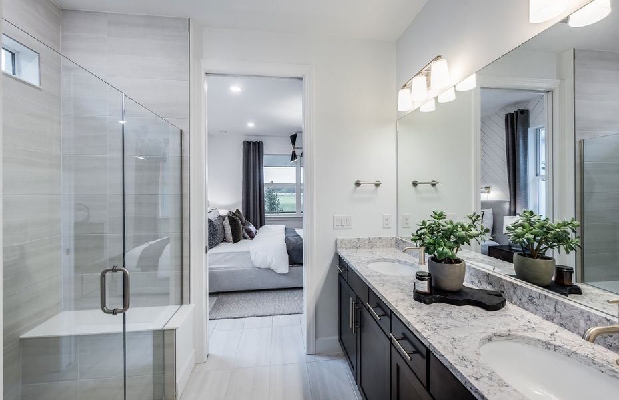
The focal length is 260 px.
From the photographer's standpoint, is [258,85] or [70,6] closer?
[70,6]

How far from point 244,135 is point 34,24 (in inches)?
160

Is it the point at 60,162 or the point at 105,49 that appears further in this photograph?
the point at 105,49

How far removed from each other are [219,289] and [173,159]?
6.52 feet

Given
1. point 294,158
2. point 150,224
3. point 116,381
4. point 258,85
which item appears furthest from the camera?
point 294,158

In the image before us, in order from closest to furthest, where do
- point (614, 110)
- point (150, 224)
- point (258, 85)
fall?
point (614, 110) < point (150, 224) < point (258, 85)

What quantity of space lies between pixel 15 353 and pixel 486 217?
89.1 inches

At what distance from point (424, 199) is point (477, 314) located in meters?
1.03

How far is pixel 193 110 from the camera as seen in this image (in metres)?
1.95

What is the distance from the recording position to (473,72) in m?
1.44

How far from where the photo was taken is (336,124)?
6.98 ft

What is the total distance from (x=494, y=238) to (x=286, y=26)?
1.99 meters

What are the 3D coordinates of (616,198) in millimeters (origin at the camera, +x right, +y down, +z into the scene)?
(948, -5, 806)

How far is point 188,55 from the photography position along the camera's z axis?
1.93 m

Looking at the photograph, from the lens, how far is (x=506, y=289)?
3.87 ft

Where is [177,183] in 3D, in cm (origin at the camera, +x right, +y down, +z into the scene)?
(-97, -13, 192)

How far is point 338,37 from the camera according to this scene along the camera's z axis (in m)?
2.12

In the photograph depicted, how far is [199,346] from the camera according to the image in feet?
6.57

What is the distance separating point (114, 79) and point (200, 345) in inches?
81.0

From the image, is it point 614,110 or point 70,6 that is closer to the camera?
point 614,110

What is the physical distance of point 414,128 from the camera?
6.63ft

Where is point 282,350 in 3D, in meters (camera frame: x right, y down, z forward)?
(-0.22, 1.25, 2.17)

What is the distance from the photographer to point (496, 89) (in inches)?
50.5
